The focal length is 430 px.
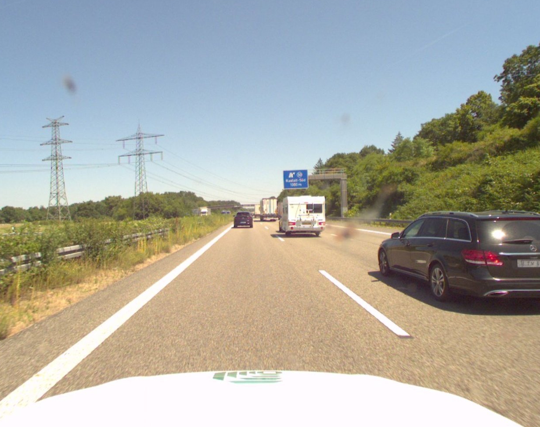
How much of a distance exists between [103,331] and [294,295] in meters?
3.53

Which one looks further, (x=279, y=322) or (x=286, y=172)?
(x=286, y=172)

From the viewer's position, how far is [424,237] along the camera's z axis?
26.9 ft

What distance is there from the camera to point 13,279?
282 inches

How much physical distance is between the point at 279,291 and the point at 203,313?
2.15 meters

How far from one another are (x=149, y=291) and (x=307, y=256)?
7384 millimetres

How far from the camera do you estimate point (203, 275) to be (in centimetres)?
1028

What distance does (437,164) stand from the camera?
182ft

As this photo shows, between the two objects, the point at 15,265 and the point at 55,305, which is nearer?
the point at 55,305

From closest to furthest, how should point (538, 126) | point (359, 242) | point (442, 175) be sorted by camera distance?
point (359, 242) < point (538, 126) < point (442, 175)

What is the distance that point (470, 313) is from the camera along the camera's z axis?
6.37 metres

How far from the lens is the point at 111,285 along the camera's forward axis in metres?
8.99

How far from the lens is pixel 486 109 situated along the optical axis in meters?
74.5

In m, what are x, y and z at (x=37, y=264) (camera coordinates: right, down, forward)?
(-4.97, 1.08, 8.75)

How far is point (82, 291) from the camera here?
828cm

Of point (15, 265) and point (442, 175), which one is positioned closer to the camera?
point (15, 265)

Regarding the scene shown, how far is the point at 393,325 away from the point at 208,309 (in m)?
2.76

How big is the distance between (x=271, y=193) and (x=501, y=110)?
39576 mm

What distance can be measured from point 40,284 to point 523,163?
32267 mm

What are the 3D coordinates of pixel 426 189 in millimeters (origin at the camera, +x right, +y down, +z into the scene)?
(16330, -2508, 46251)

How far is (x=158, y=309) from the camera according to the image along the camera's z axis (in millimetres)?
6645

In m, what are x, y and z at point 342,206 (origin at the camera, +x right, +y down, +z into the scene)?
(11.46, -1.04, 69.70)

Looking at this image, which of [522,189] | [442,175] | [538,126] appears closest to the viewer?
[522,189]
